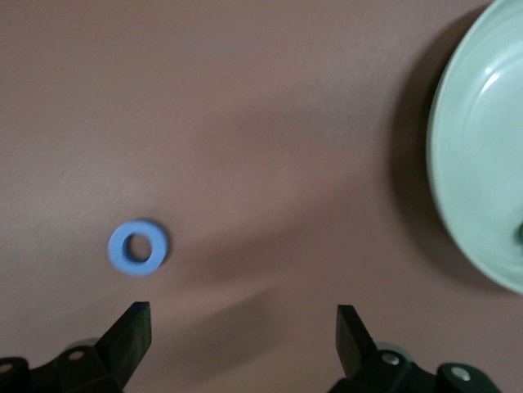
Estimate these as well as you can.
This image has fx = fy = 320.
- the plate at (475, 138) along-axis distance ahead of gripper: 5 cm.
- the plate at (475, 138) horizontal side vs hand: Right.
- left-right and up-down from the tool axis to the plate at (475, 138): Right: 14 cm and up: 10 cm.
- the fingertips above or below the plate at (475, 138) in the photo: Below.
